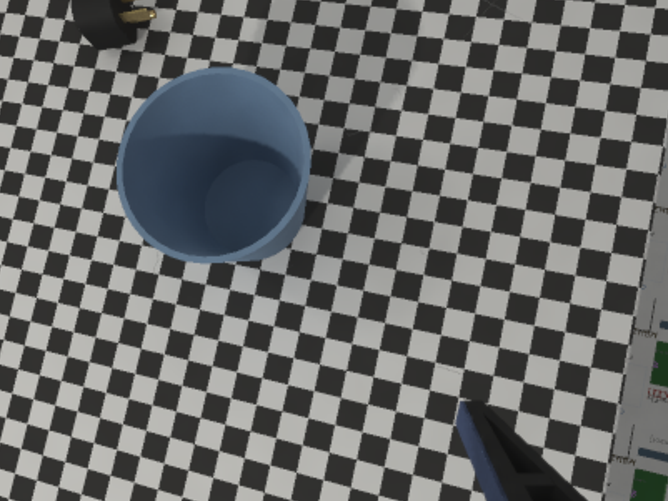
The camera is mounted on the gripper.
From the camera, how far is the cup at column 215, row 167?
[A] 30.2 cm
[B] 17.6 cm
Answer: A
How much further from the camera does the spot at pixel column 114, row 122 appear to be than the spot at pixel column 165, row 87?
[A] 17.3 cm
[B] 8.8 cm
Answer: B
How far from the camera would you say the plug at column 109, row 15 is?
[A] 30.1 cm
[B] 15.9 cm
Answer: A
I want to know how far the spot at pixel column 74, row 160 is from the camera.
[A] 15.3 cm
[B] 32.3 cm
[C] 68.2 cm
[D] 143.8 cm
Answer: B
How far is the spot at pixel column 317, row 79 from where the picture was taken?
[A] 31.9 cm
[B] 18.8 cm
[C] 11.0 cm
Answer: A
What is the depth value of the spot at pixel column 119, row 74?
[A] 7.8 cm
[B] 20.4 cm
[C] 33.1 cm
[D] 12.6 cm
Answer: C
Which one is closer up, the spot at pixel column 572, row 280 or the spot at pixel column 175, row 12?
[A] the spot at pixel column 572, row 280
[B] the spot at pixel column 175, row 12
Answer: A
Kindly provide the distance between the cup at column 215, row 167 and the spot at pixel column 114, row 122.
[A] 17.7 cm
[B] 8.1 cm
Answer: B
